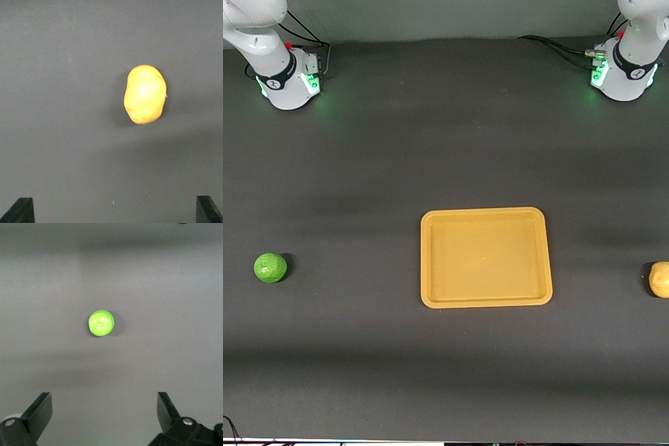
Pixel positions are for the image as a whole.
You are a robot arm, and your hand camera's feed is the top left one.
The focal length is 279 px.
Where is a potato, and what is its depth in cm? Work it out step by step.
Pixel: (145, 93)
Edge pixels: (140, 124), (151, 65)
Size in the image = sqrt((151 - 140)**2 + (124 - 65)**2) = 60 px
Real size ~ 9.6 cm
Distance from the camera = focal length * real size / size in the image = 279 * 9.6 / 60 = 44.6 cm
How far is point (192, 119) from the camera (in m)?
0.487
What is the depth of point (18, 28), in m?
0.438
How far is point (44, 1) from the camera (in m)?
0.434
